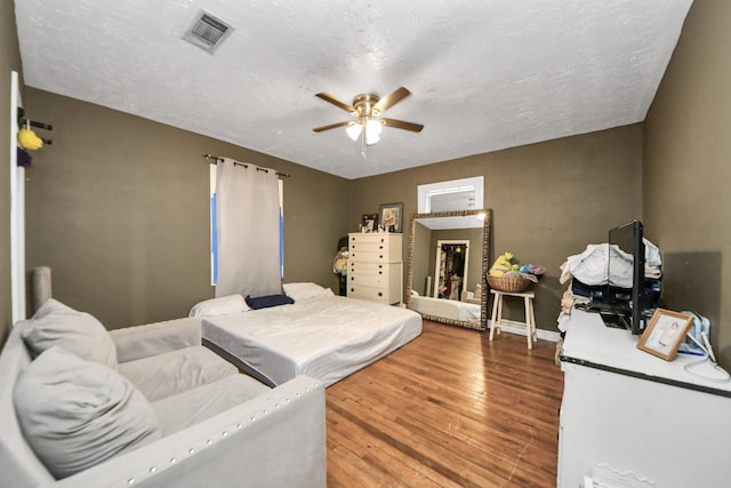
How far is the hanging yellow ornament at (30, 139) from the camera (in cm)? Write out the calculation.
Edge pixels: (17, 141), (43, 141)
Real size ≈ 15.5 cm
Apparent size = 43 − 17 = 26 px
Focal length ≈ 270 px
Depth = focal length × real size ÷ apparent size = 270 × 15.5 ÷ 26 = 161.0 cm
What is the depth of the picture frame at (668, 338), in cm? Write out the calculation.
Edge pixels: (676, 311), (653, 355)
Real size ≈ 21.0 cm
Apparent size = √((676 − 653)² + (355 − 311)²) = 50 px
Depth = focal length × real size ÷ apparent size = 270 × 21.0 ÷ 50 = 113.4 cm
